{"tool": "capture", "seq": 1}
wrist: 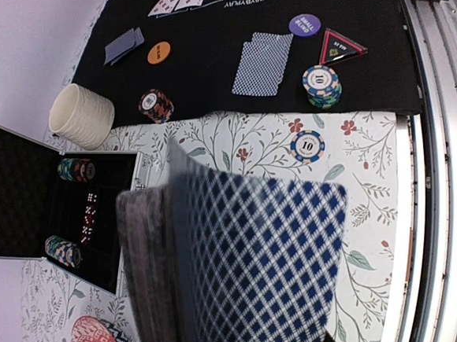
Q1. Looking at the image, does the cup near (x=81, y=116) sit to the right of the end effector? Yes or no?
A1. no

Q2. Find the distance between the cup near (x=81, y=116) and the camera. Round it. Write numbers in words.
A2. thirty-seven centimetres

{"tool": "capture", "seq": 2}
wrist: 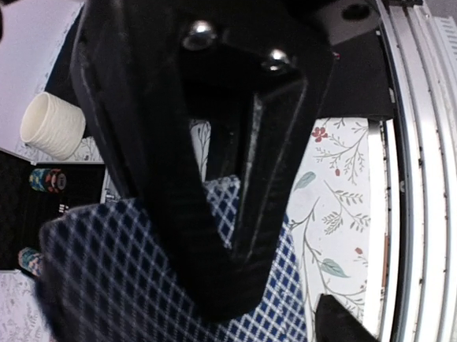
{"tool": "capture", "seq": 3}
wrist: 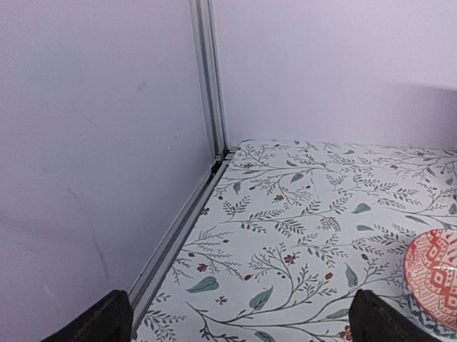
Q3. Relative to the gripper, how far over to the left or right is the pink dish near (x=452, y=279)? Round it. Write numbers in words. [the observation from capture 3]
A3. right by twenty-two centimetres

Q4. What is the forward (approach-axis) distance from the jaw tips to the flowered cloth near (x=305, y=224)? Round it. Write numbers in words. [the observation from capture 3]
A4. twenty-one centimetres

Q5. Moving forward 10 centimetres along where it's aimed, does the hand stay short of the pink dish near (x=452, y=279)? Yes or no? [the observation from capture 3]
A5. no

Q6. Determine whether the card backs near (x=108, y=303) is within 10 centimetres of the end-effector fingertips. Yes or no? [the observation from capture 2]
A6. yes

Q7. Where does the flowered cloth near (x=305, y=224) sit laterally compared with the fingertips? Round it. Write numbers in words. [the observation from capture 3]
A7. right by eight centimetres

